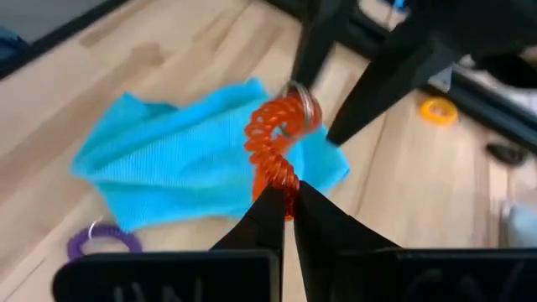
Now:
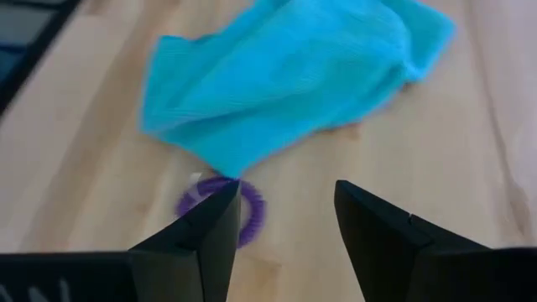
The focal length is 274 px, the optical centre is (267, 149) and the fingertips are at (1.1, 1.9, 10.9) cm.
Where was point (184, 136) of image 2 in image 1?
[102, 185]
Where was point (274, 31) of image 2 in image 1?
[203, 135]
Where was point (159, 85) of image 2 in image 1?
[100, 139]
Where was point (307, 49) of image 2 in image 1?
[221, 158]
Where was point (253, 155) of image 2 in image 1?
[148, 220]
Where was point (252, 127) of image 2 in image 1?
[157, 199]
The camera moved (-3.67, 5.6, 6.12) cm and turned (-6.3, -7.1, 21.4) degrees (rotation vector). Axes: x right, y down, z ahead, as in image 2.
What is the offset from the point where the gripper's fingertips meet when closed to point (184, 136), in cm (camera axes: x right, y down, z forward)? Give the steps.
Same point in image 1: (102, 185)
Lens distortion: small
Without the rotation = (102, 185) rotated by (6.3, 7.1, -21.4) degrees = (164, 201)
Disparity in y = 201 - 136 = 65 px
Pixels from centre = 201 - 149 = 52 px
Depth = (focal length * move down - pixels from centre * move ahead) / disparity = (274 * 5.6 - 52 * 6.12) / 65 = (1534.4 - 318.24) / 65 = 1216.16 / 65 = 18.7 cm
Right of the camera = (x - centre x) * depth / focal length = (184 - 267) * 18.7 / 274 = -5.7 cm
Down from the camera = (y - centre y) * depth / focal length = (136 - 149) * 18.7 / 274 = -0.9 cm
Offset = (right, down, depth) - fingertips = (-5.7, -0.9, 18.7) - (1.1, 1.9, 10.9) = (-6.8, -2.8, 7.8) cm
Would the fingertips close on that exact spot? no
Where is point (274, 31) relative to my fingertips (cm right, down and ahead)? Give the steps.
Same point in image 1: (203, 135)
Lens distortion: small
Without the rotation = (203, 135) rotated by (6.3, 7.1, -21.4) degrees = (231, 124)
Disparity in y = 124 - 31 = 93 px
Pixels from centre = 124 - 149 = -25 px
Depth = (focal length * move down - pixels from centre * move ahead) / disparity = (274 * 5.6 - (-25) * 6.12) / 93 = (1534.4 - (-153)) / 93 = 1687.4 / 93 = 18.1 cm
Right of the camera = (x - centre x) * depth / focal length = (274 - 267) * 18.1 / 274 = 0.5 cm
Down from the camera = (y - centre y) * depth / focal length = (31 - 149) * 18.1 / 274 = -7.8 cm
Offset = (right, down, depth) - fingertips = (0.5, -7.8, 18.1) - (1.1, 1.9, 10.9) = (-0.6, -9.7, 7.2) cm
Would the fingertips close on that exact spot? no
